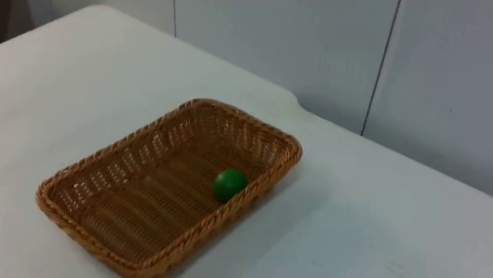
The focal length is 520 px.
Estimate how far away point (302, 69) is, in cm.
83.2
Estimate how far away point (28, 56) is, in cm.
91.8
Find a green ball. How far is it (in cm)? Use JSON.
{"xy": [231, 181], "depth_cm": 62.9}
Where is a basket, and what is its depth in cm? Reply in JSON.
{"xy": [138, 203], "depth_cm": 65.6}
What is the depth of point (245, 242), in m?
0.628
